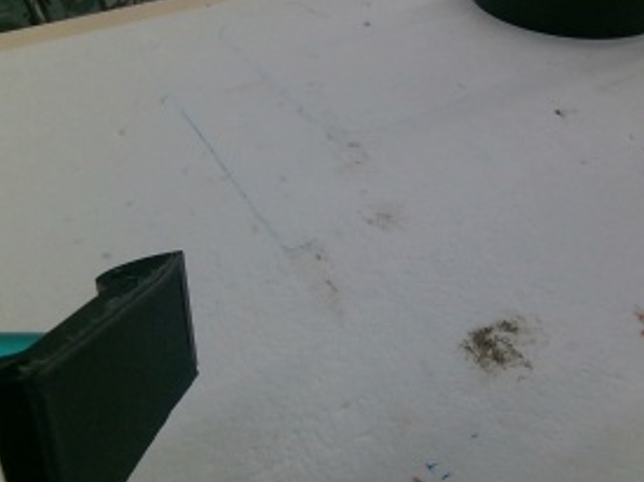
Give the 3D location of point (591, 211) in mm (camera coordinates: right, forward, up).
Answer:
(118, 209, 13)

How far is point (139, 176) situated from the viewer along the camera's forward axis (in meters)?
0.249

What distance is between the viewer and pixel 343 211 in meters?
0.222

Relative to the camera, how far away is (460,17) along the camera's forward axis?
0.354 metres

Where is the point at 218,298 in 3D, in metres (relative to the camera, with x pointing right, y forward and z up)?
(-0.037, 0.194, -0.021)

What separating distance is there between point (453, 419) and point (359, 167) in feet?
0.425

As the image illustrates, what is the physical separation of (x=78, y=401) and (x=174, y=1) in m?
0.401

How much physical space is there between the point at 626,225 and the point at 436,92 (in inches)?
5.16

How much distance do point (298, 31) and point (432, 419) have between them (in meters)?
0.284

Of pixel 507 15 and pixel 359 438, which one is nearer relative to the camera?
pixel 359 438

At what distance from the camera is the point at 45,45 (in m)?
0.355

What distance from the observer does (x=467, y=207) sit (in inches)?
8.55

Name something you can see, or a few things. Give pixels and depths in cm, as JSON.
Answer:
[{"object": "white mat", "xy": [380, 176], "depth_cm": 23.6}]

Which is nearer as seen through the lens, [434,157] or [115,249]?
[115,249]

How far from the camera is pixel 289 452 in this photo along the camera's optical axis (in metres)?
0.151

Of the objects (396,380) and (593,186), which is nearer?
(396,380)

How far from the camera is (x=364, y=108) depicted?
27.7cm

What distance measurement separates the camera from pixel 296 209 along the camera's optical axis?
22.5cm
